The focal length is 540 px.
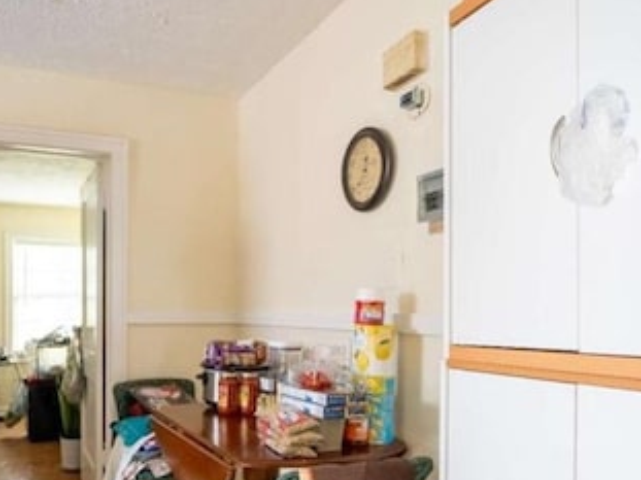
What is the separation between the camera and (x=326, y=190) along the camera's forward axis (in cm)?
254

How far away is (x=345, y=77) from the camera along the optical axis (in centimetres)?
244

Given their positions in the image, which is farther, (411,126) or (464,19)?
(411,126)

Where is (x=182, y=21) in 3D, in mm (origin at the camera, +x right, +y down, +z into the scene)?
(-652, -989, 2489)

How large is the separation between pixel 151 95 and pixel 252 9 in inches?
40.8

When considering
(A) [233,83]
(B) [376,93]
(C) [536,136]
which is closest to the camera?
(C) [536,136]

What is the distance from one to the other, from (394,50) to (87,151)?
1.82 meters

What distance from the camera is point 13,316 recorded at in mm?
5566

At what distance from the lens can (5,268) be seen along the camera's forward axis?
219 inches

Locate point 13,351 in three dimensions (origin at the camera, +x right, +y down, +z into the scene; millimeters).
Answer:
(-3499, 1259, 5510)

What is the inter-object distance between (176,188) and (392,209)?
161 centimetres

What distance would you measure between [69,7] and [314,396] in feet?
6.41

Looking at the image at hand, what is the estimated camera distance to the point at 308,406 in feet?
5.25

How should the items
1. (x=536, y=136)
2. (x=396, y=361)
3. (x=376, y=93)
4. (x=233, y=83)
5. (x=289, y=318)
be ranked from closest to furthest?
(x=536, y=136), (x=396, y=361), (x=376, y=93), (x=289, y=318), (x=233, y=83)

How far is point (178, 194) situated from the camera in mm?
3223

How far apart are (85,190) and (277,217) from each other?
1.71 metres

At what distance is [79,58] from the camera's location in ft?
9.09

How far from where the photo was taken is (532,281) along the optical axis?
3.72ft

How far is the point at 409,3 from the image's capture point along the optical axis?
2.09 m

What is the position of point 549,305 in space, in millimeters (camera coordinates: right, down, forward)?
(410, 130, 1100)

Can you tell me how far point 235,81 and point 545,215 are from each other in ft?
8.01

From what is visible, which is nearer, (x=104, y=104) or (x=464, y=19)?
(x=464, y=19)

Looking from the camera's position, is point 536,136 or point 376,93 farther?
point 376,93
